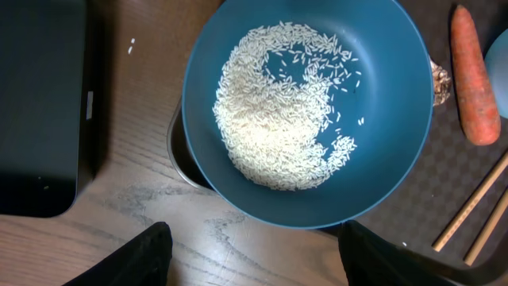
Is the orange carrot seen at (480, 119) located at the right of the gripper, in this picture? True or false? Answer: True
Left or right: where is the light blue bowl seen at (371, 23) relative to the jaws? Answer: Right
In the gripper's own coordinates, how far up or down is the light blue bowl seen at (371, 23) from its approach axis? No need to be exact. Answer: 68 mm up
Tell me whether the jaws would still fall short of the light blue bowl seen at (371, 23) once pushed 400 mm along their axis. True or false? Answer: False
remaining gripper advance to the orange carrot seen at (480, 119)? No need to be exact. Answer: Around 160 mm
